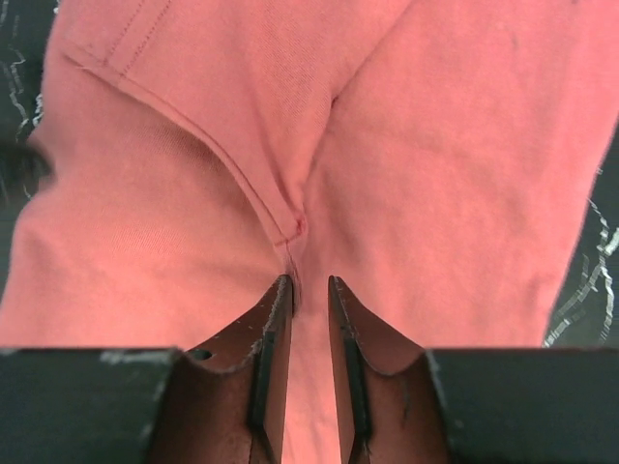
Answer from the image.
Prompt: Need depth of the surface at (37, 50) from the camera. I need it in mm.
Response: Maybe 146 millimetres.

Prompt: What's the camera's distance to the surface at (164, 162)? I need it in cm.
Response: It's about 14.0 centimetres away.

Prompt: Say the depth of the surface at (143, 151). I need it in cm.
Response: About 13.7 centimetres from the camera.

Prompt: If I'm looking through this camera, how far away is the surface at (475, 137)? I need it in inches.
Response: It's roughly 6.0 inches from the lens.

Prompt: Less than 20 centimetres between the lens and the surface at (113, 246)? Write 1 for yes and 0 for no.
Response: 1

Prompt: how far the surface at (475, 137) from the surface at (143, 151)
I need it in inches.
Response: That's roughly 5.0 inches.

